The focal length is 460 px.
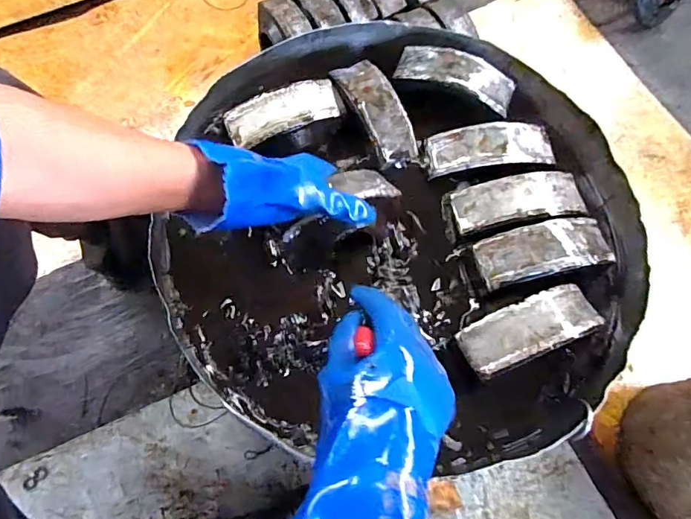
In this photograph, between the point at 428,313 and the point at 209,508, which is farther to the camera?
the point at 209,508

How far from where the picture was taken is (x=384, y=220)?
607 millimetres

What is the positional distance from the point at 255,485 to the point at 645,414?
68.8 cm

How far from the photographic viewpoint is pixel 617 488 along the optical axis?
86.1 cm

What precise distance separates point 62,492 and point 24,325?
12.23 inches

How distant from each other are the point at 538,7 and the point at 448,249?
0.955 metres

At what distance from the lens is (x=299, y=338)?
21.88 inches

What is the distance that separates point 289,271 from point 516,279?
0.856 feet

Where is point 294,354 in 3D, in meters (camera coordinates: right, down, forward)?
(-0.062, 0.112, 0.543)

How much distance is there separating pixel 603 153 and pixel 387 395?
19.10 inches

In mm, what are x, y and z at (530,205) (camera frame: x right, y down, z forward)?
(217, -65, 577)

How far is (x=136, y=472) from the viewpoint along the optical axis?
2.450 ft

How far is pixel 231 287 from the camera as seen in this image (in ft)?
1.815

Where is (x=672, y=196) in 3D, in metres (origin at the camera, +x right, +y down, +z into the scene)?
(0.714, -0.140, 1.109)

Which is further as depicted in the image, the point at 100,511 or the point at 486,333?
the point at 100,511

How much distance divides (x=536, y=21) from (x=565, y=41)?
0.288 ft

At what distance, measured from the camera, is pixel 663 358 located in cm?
98.2

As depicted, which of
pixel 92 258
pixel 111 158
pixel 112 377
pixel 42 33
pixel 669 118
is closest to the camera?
pixel 111 158

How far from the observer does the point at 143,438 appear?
2.507ft

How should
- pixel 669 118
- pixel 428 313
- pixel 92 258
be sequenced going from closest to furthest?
pixel 428 313, pixel 92 258, pixel 669 118

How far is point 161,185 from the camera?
39.3 cm

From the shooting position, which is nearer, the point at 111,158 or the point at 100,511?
the point at 111,158

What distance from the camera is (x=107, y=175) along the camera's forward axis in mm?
354
